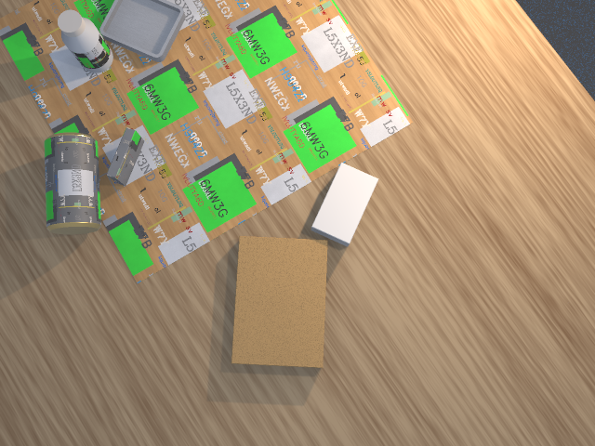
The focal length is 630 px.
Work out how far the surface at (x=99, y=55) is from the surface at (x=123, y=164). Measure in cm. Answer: 15.5
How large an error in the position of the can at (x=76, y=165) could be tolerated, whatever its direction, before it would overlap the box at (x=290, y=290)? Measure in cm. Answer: 17.9
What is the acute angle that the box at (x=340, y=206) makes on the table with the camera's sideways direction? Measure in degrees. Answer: 65
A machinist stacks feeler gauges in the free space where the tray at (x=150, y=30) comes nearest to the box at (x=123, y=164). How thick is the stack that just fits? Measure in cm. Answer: 11.3
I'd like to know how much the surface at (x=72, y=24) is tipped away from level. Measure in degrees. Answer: 0
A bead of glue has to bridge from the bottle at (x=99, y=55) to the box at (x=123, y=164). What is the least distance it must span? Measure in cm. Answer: 10.8
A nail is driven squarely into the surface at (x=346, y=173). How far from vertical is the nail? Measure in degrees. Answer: 0
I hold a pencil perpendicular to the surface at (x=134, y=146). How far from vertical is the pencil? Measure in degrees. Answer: 89
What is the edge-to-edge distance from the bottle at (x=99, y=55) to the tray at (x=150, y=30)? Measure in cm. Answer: 0.6
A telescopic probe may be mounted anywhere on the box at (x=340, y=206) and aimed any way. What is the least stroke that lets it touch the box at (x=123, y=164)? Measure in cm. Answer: 25.6
